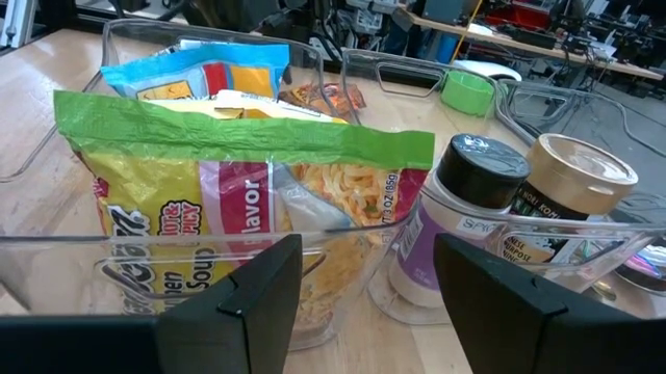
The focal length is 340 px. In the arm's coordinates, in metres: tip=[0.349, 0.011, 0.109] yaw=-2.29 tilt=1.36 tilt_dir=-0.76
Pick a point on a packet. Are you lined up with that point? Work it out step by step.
Packet: at (188, 73)
Where the gripper would land if it went straight down: below the picture
Offset right in the picture ~ -0.114 m
Offset up in the picture ~ 0.157 m
Picture right, in the arm's axes = (cos(yaw), sin(yaw)) = (cos(-2.29), sin(-2.29)) = (-0.659, -0.752)
Picture up, in the arm's axes = (-sin(yaw), cos(yaw)) = (0.752, -0.659)
Move = offset right * picture right + offset up * picture up = -0.114 * (-0.659, -0.752) + 0.157 * (0.752, -0.659) = (0.193, -0.018) m
Target = tip + move = (0.349, 0.011) + (0.193, -0.018) = (0.542, -0.007) m
Length of the move = sqrt(0.193**2 + (-0.018)**2) = 0.194 m
Lined up (within 0.02 m)? 0.194 >= 0.02, so no
